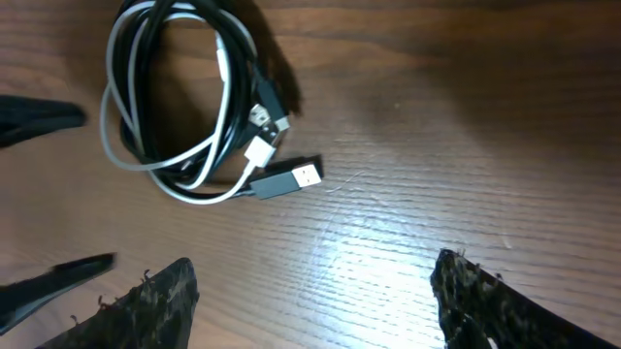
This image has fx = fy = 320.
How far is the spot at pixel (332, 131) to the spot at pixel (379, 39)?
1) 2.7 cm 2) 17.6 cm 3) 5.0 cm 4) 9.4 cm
3
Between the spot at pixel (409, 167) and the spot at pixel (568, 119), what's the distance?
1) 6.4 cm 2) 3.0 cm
1
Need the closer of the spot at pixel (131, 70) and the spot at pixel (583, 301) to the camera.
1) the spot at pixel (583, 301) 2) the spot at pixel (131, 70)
1
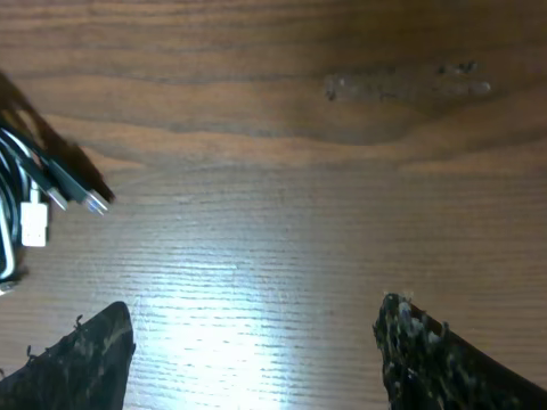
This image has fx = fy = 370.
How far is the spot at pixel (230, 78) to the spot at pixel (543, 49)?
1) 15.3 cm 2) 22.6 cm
1
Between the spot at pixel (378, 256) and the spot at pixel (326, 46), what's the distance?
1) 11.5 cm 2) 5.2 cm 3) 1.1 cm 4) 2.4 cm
1
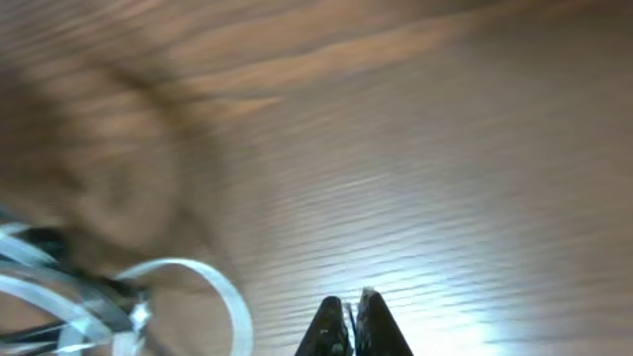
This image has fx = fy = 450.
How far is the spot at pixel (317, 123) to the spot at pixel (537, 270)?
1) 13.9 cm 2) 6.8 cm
1
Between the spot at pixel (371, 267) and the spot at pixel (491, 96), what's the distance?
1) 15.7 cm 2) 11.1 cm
2
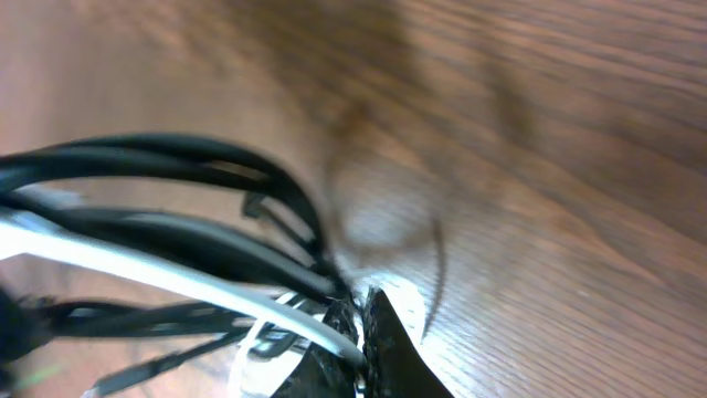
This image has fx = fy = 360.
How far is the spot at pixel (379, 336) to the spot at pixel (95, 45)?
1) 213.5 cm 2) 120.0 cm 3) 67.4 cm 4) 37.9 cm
4
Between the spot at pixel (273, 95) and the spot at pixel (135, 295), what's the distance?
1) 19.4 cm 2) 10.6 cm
1
